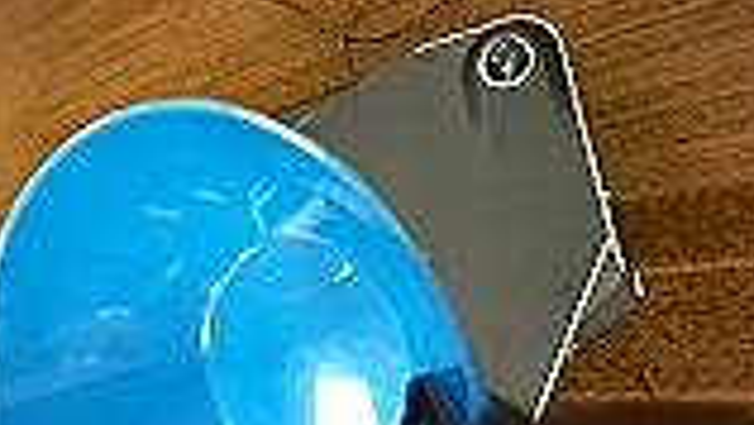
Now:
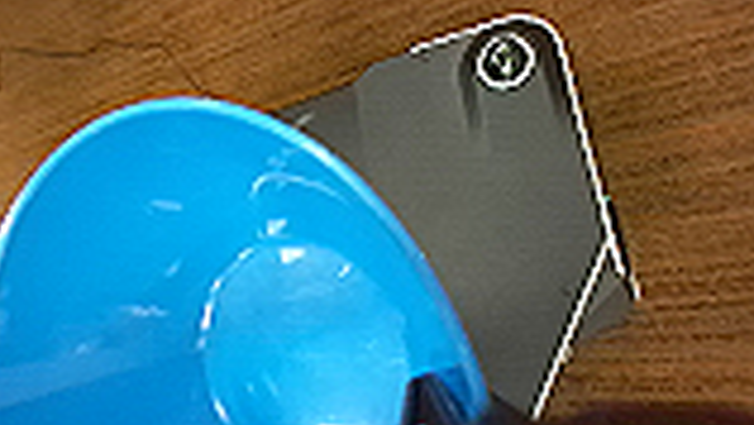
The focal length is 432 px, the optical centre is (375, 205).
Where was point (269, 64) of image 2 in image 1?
[270, 67]
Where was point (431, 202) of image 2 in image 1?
[428, 195]
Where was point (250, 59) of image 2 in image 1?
[252, 62]
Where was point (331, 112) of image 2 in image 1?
[332, 112]
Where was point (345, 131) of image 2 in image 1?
[345, 128]
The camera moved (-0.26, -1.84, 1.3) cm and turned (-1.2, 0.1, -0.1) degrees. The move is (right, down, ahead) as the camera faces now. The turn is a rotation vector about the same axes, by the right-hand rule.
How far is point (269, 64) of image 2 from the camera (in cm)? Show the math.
Same point in image 1: (270, 67)
Lens distortion: small
With the camera's turn undone = (270, 67) rotated by (1.2, -0.1, 0.1) degrees = (269, 57)
Parallax in y = 57 - 64 = -7 px, too small to triangulate
Depth by eye ~ 82.2 cm
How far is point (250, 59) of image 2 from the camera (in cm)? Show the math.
Same point in image 1: (252, 62)
Lens distortion: small
With the camera's turn undone = (252, 62) rotated by (1.2, -0.1, 0.1) degrees = (251, 52)
Parallax in y = 52 - 59 = -7 px, too small to triangulate
Depth by eye ~ 83.4 cm
